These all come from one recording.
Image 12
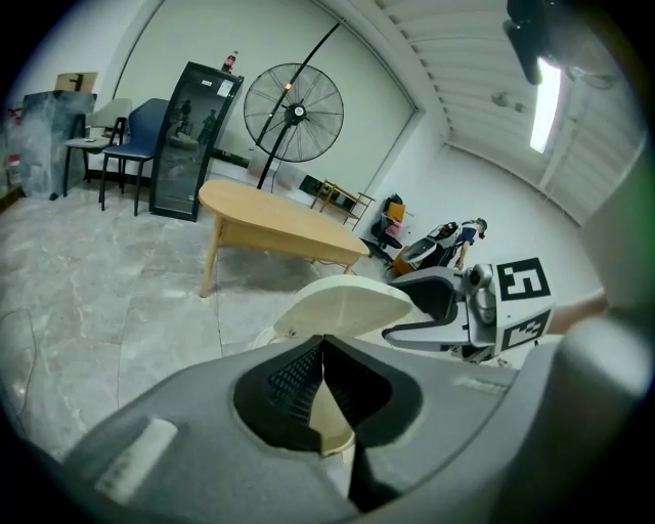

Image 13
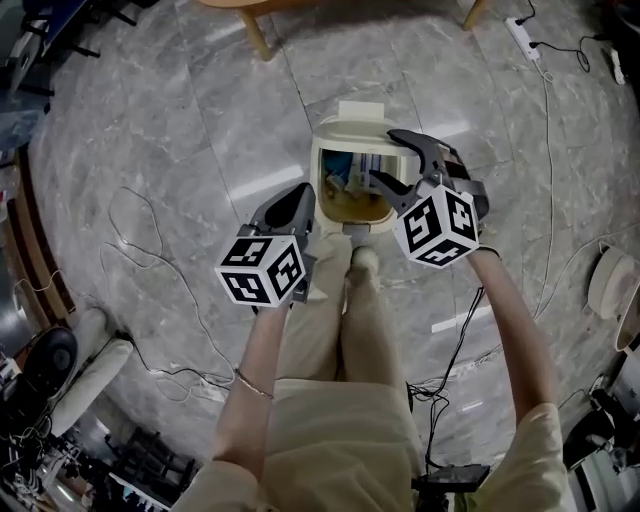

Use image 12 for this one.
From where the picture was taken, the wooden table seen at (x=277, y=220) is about 62cm away.
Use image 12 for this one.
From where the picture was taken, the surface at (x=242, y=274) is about 88cm away.
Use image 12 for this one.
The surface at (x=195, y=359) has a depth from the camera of 41cm.
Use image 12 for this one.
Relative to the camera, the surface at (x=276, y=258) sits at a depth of 121cm.
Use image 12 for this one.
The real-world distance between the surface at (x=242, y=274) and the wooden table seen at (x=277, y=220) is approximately 48cm.
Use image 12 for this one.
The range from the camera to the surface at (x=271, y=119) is 90cm.
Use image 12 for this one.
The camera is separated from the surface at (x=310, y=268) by 135cm.
